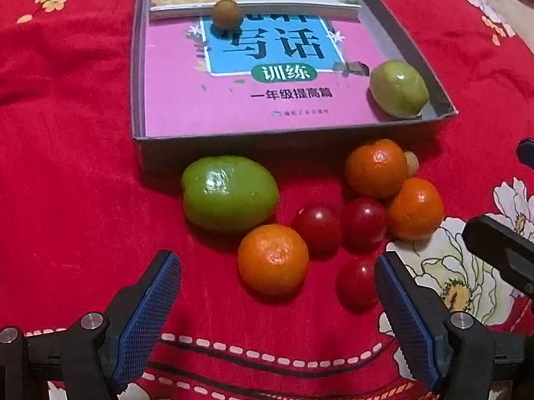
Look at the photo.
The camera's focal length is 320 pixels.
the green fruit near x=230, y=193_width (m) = 0.050
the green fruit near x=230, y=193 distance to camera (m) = 0.158
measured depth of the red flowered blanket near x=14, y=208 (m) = 0.142
